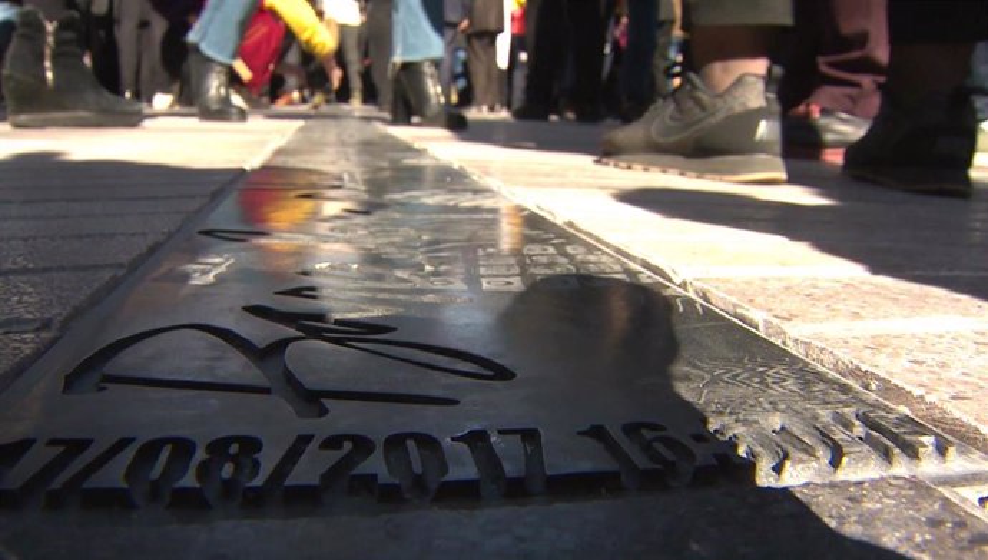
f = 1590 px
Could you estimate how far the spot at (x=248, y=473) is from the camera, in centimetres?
Approx. 167.1 centimetres.
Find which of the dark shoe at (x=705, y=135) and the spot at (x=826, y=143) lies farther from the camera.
The spot at (x=826, y=143).
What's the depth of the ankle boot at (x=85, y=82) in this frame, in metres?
Approx. 3.039 metres.
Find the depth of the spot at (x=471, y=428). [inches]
Approx. 67.0 inches.
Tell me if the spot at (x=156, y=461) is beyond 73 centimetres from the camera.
Yep.
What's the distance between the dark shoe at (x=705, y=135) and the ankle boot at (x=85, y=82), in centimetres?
Approx. 124.1 centimetres.
